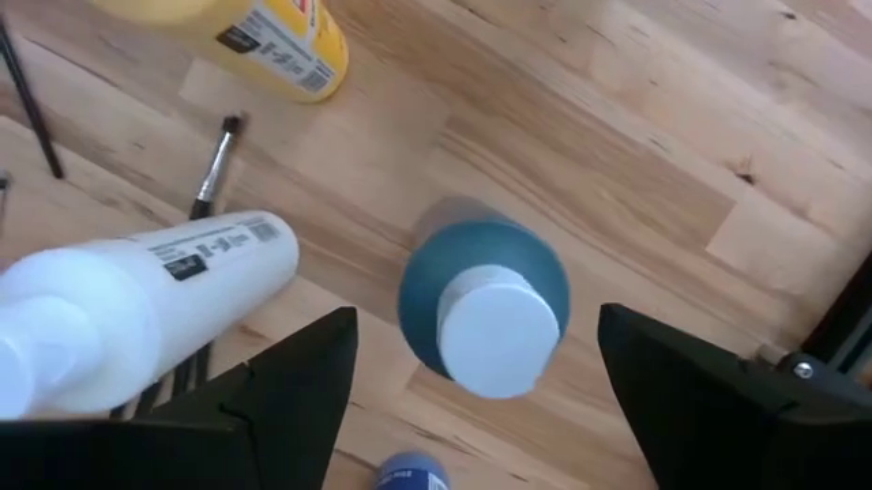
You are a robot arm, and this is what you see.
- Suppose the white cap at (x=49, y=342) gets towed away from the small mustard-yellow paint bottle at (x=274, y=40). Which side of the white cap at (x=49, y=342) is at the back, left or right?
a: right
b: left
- a
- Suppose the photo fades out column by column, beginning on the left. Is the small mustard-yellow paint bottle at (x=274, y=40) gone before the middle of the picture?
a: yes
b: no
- a
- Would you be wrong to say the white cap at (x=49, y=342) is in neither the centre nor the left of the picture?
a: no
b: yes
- b
